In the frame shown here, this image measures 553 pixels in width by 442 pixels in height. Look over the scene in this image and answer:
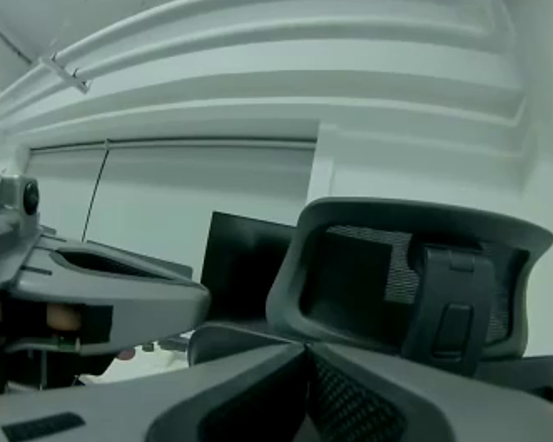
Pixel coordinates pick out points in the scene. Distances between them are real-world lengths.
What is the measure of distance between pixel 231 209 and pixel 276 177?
0.329m

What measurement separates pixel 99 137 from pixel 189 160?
1075 mm

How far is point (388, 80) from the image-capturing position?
1075 millimetres

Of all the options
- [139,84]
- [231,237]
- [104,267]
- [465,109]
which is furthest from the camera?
[139,84]

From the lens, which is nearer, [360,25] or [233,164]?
[360,25]

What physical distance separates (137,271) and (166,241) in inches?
60.72

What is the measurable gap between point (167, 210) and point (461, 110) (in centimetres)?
185.1

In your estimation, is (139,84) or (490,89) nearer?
(490,89)

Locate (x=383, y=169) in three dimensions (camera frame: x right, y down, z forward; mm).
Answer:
(540, -267, 1196)

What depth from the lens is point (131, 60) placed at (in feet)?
4.093

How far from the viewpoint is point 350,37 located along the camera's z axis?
35.20 inches

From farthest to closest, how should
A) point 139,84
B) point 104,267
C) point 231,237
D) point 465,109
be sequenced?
point 139,84, point 465,109, point 231,237, point 104,267

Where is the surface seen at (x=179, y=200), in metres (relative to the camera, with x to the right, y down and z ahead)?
(-0.637, -0.132, 1.619)

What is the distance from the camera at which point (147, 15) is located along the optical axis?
0.933 meters

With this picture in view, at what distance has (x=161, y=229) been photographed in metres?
1.602

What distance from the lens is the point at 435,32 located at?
2.455ft

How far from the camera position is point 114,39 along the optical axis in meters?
1.060

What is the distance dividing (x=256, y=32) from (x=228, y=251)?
959 millimetres

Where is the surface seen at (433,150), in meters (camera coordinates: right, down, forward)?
(0.801, -0.368, 1.127)

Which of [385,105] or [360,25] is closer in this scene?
[360,25]

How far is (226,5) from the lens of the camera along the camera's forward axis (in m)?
0.844

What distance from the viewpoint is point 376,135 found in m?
1.235

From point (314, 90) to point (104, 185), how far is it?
1735 mm
